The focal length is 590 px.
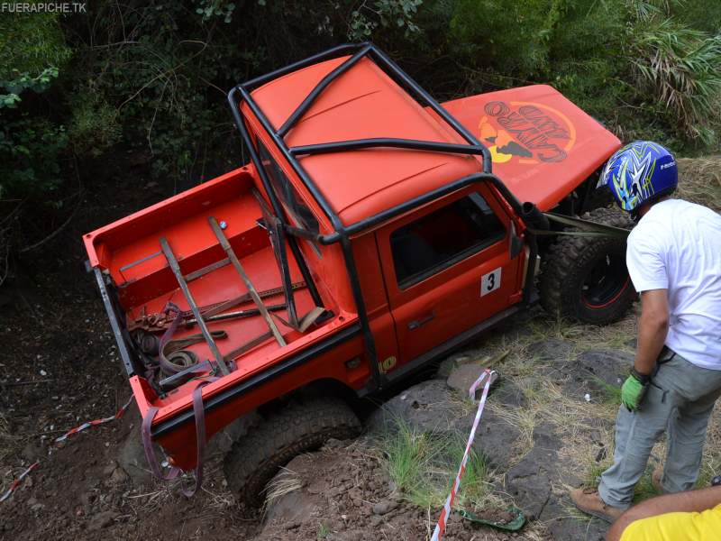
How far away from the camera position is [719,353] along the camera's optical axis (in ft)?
7.22

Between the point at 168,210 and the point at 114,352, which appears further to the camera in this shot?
the point at 114,352

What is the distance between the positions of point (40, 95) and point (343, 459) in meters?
3.59

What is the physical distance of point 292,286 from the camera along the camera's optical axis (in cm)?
354

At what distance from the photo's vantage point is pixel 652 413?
235cm

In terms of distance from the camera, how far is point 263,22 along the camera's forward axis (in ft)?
16.8

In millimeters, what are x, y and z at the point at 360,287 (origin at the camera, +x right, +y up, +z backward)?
(-2, -87, -3043)

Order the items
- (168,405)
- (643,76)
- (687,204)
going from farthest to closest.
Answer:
(643,76) → (168,405) → (687,204)

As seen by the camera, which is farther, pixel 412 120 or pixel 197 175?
pixel 197 175

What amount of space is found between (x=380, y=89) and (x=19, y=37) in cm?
261

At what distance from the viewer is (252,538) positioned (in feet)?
10.4

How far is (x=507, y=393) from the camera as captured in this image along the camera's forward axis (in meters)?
3.50

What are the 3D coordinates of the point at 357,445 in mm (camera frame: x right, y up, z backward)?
(-18, -986, -3295)

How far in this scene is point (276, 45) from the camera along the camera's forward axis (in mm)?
5289

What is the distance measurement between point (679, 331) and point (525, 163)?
6.31 feet

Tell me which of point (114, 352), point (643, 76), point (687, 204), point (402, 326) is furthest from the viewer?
point (643, 76)

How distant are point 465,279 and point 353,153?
0.99m

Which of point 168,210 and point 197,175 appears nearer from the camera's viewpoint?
point 168,210

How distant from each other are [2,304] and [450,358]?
3487 mm

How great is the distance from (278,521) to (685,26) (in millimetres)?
7668

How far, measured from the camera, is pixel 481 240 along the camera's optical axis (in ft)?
11.4

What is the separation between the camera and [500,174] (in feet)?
12.6

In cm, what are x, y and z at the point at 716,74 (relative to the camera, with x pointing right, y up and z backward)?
(415, 228, -682)
